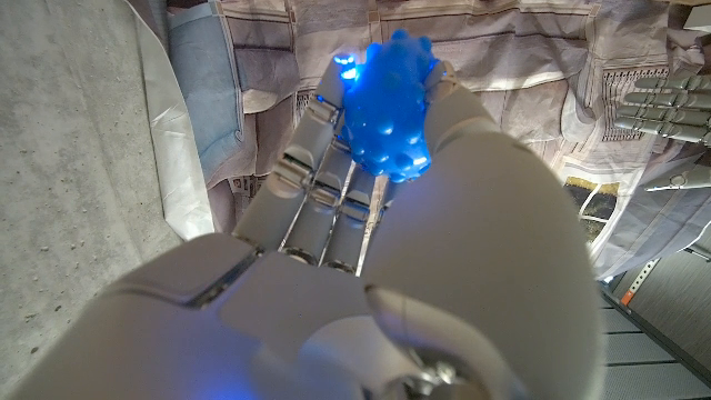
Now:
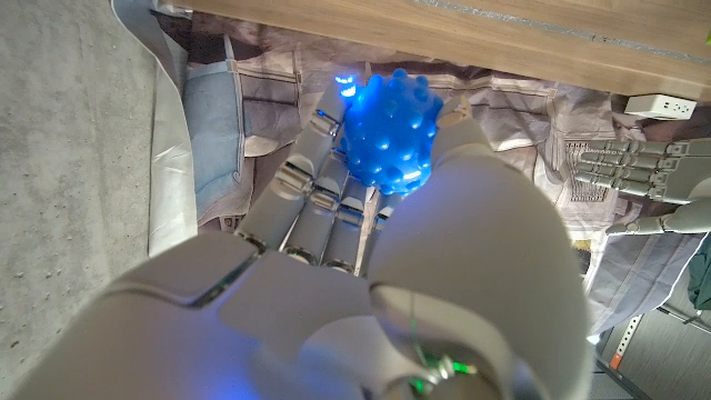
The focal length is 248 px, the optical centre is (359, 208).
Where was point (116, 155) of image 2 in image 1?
[111, 122]
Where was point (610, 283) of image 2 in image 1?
[634, 227]
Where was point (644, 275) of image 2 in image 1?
[675, 217]
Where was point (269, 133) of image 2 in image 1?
[267, 86]
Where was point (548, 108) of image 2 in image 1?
[587, 30]
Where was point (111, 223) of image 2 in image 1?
[122, 193]
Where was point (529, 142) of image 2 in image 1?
[559, 75]
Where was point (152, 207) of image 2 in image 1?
[160, 173]
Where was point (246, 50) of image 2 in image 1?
out of view
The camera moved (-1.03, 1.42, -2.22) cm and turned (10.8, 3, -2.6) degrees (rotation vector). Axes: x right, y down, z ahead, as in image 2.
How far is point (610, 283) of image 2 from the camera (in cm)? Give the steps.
In image 1: (634, 227)
Lens distortion: small
Corrected for the turn = (634, 227) rotated by (-10.8, -3, 2.6) degrees = (614, 285)
Parallax in x = 614 - 610 = 4 px, too small to triangulate
Depth ≈ 91.6 cm
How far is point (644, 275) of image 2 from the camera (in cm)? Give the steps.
In image 1: (675, 217)
Lens distortion: small
Corrected for the turn = (675, 217) rotated by (-10.8, -3, 2.6) degrees = (650, 276)
Parallax in x = 650 - 644 = 6 px, too small to triangulate
Depth ≈ 87.7 cm
